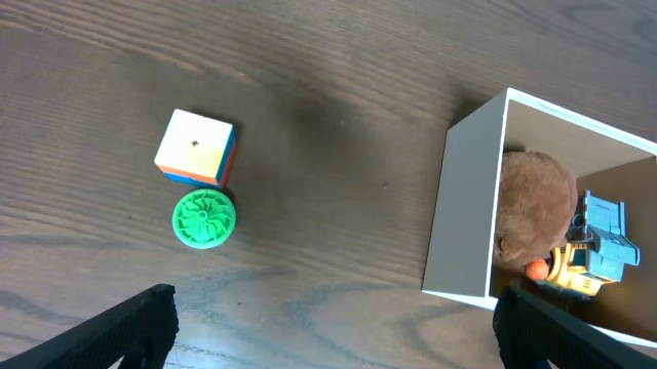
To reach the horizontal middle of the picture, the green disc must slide right.
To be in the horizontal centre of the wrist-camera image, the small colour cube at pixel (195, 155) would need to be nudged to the right.
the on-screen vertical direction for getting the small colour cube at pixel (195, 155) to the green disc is down
